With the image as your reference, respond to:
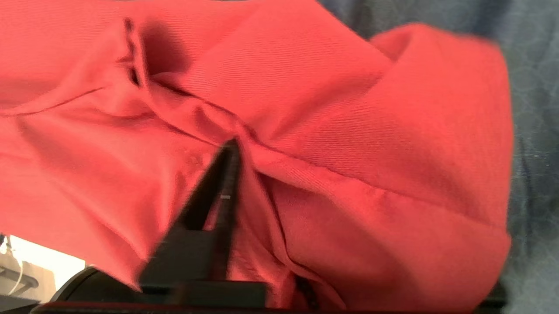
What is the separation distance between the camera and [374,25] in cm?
10.2

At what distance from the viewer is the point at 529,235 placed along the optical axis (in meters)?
0.098

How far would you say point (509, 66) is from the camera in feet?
0.301

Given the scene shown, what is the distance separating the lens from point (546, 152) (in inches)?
3.62

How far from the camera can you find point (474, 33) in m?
0.092

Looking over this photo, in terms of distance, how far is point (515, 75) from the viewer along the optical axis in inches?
3.58

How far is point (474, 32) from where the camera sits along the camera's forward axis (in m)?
0.093

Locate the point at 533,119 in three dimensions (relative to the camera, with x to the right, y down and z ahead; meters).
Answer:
(0.083, -0.012, 0.092)

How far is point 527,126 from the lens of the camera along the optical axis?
9.3cm

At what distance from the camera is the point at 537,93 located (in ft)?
0.295
